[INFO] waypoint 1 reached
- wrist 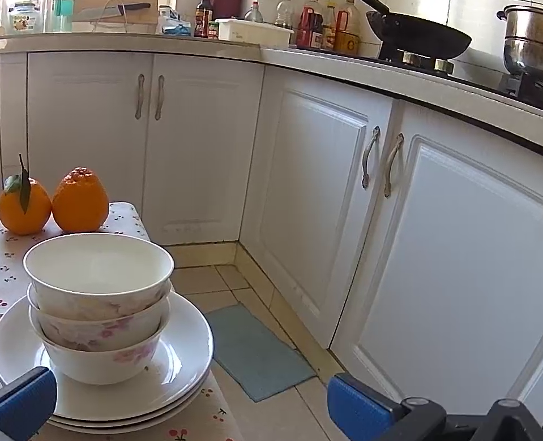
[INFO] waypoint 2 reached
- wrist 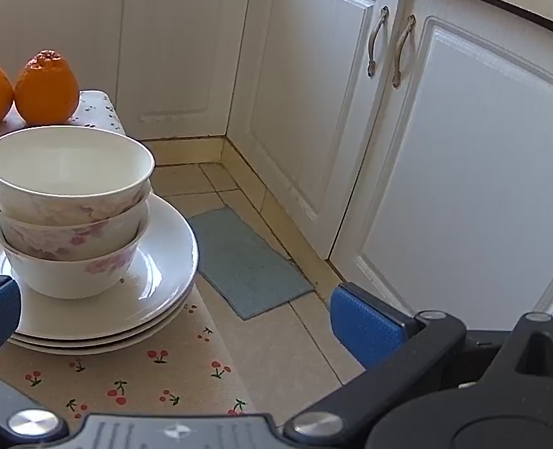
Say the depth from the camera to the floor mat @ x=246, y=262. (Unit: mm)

Roughly 1254 mm.

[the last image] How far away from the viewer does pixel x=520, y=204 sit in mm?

Roughly 687 mm.

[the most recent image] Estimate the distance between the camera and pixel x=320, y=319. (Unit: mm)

Roughly 1150 mm.

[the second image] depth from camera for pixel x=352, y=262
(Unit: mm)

Roughly 1091 mm.

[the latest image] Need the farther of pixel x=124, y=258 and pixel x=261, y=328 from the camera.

Pixel x=261, y=328.

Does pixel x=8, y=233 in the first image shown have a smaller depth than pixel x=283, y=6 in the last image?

Yes.

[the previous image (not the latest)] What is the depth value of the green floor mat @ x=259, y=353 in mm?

Roughly 1192 mm.

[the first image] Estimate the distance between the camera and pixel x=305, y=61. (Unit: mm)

Roughly 1082 mm.

